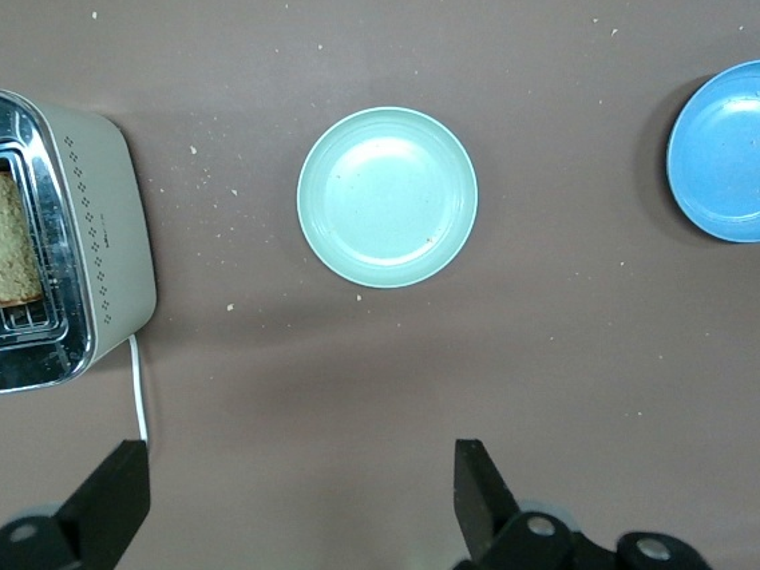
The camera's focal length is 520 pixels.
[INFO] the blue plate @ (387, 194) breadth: 19.8 cm
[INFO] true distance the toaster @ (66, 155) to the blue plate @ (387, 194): 32.3 cm
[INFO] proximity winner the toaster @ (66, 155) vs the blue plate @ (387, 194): the toaster
